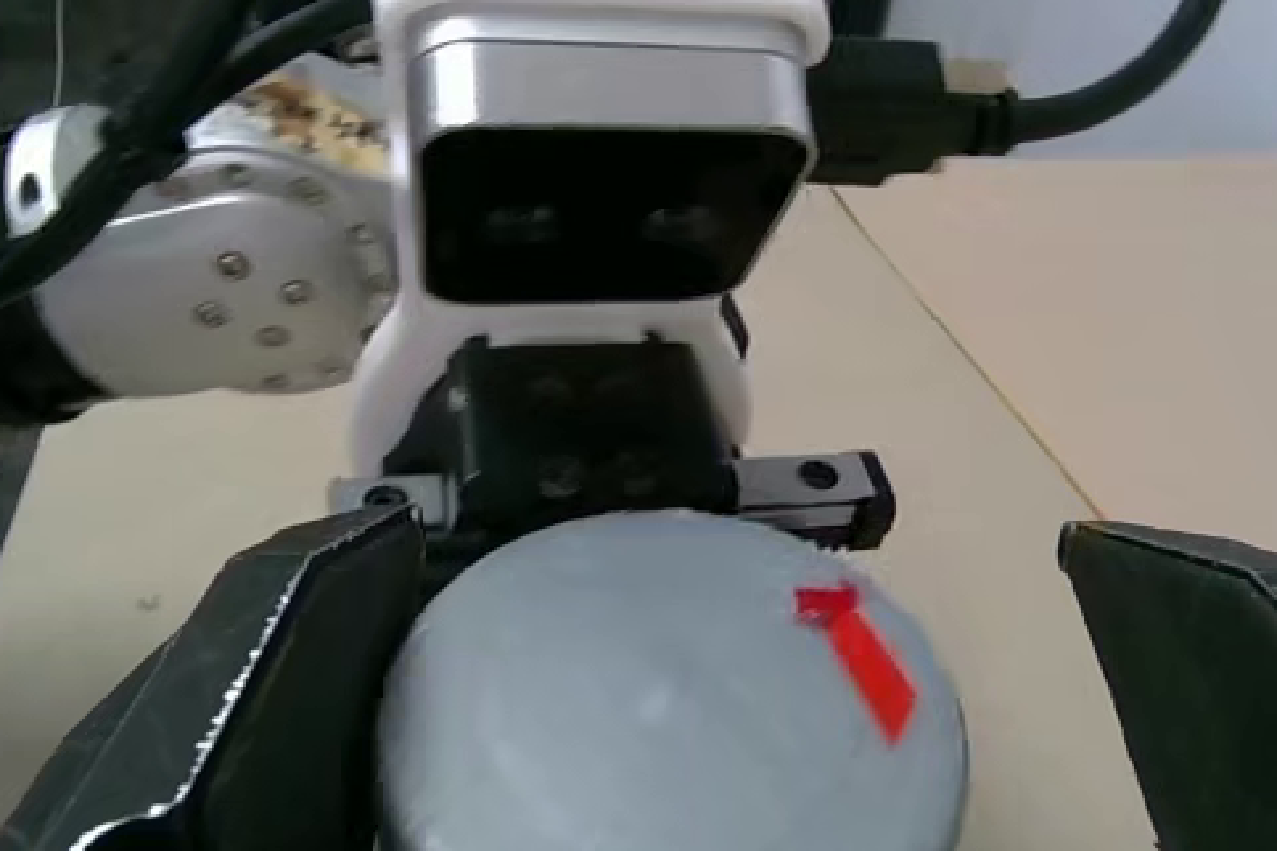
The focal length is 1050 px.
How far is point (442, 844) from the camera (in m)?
0.075
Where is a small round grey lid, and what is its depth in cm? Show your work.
Pixel: (646, 780)
Endpoints: (388, 698), (959, 807)
Span in the image = √((959 − 388)² + (807 − 698)²) = 581 px
Actual span ≈ 4.6 cm
Depth = focal length × actual span ÷ span in the image = 1050 × 4.6 ÷ 581 = 8.3 cm
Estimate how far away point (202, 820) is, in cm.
5.8
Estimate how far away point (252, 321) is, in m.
0.199
